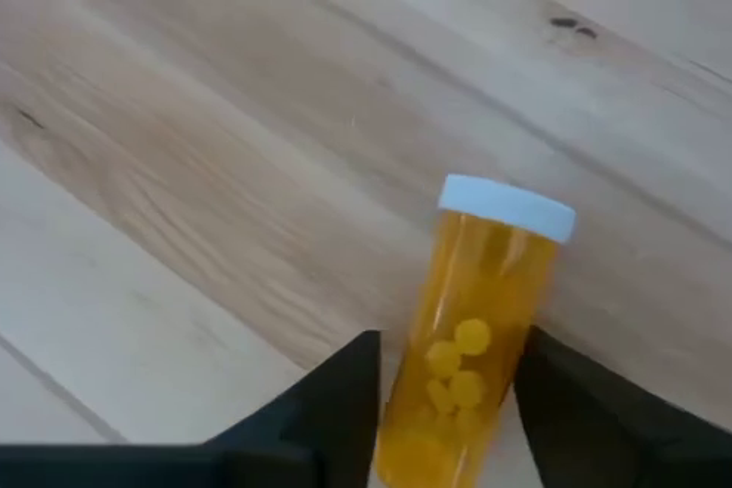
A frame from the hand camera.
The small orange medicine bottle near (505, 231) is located 3.6 cm from the end effector's fingertips.
